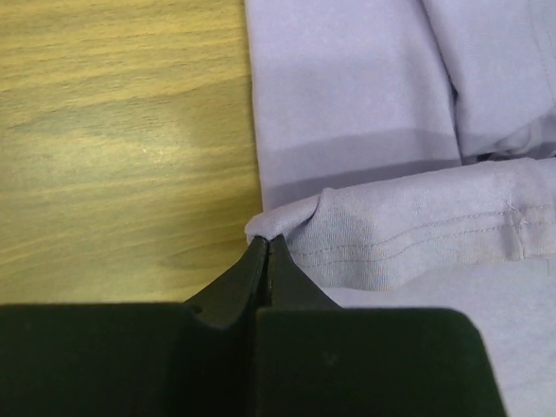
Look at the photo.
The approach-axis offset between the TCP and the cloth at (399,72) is 0.08 m.
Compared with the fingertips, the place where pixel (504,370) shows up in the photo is lower.
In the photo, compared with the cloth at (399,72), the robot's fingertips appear lower.
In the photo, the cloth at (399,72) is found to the right of the gripper.
